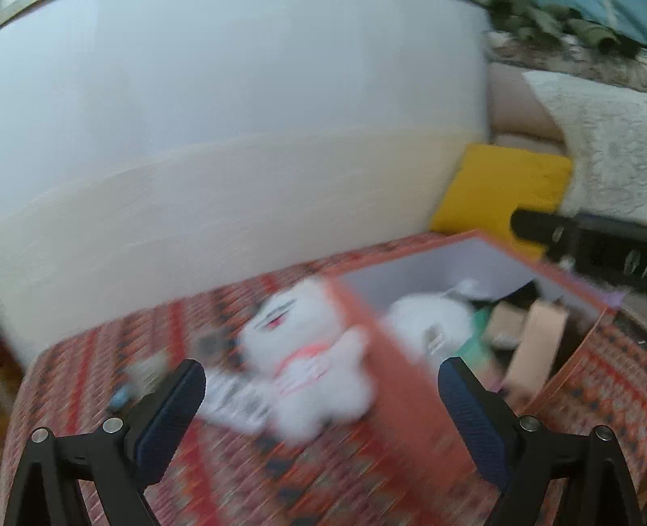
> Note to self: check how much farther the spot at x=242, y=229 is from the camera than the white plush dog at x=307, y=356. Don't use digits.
twenty-four centimetres
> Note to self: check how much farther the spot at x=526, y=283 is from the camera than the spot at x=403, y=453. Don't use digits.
fourteen centimetres
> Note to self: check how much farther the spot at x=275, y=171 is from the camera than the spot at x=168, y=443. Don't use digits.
forty-six centimetres
